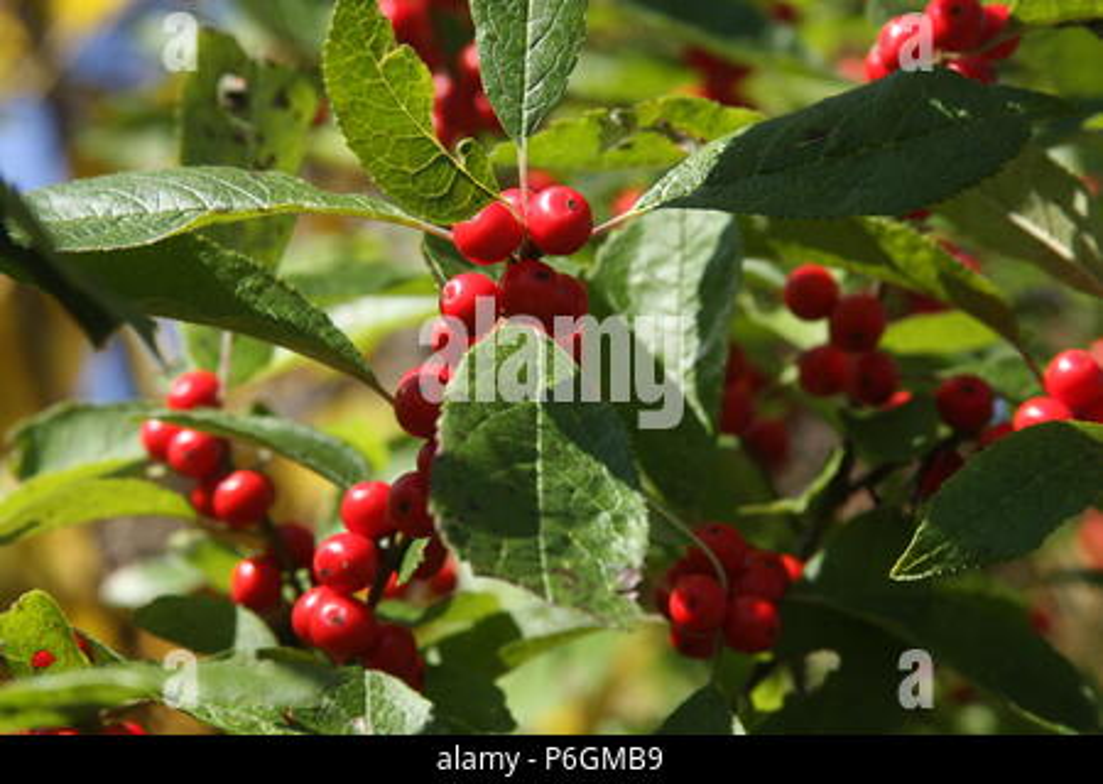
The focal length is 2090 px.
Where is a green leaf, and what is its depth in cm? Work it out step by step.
Position in the image: (859, 153)
Edges: (643, 197), (1025, 118)
Apparent size = sqrt((1025 - 643)**2 + (197 - 118)**2) = 390 px
True size ~ 4.4 cm
Depth = focal length * true size / apparent size = 2090 * 4.4 / 390 = 23.6 cm
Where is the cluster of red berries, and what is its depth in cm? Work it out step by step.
Position in the image: (724, 594)
Edges: (670, 628), (788, 554)
Apparent size = sqrt((788 - 670)**2 + (628 - 554)**2) = 139 px
True size ~ 1.8 cm
Depth = focal length * true size / apparent size = 2090 * 1.8 / 139 = 27.1 cm
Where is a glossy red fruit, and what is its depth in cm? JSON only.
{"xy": [488, 236], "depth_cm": 22.9}
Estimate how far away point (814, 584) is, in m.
0.291
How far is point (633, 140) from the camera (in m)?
0.272
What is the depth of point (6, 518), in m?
0.290
